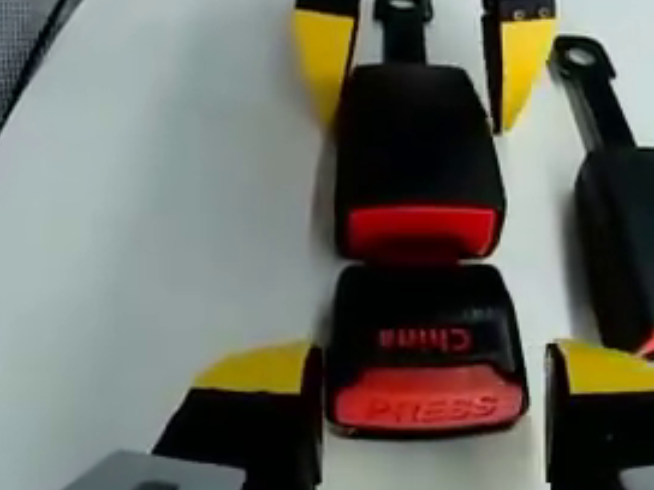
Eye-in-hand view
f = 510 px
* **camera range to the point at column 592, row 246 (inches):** 5.9
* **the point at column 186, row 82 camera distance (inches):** 8.5
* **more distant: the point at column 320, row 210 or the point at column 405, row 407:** point at column 320, row 210
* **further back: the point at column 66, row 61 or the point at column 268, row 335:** point at column 66, row 61
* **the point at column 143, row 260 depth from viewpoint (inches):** 6.8
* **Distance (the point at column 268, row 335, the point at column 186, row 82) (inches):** 4.8
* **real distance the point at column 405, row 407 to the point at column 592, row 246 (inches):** 3.2
